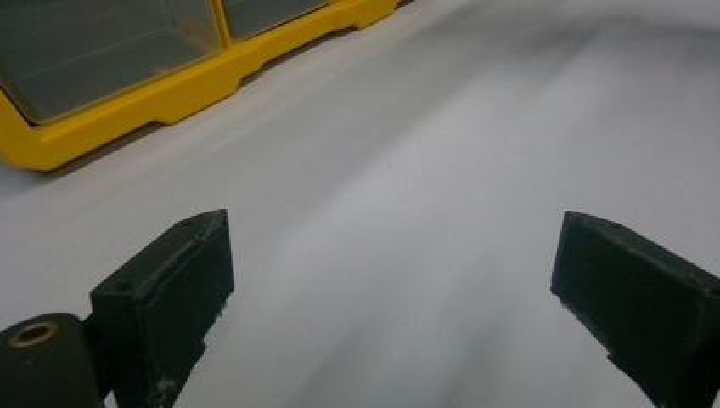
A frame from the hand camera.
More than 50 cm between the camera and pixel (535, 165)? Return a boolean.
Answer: False
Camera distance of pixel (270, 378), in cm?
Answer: 13.0 cm
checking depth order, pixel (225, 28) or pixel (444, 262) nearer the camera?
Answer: Pixel (444, 262)
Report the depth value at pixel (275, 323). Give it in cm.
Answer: 14.4 cm
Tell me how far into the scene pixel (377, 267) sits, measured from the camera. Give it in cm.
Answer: 16.1 cm
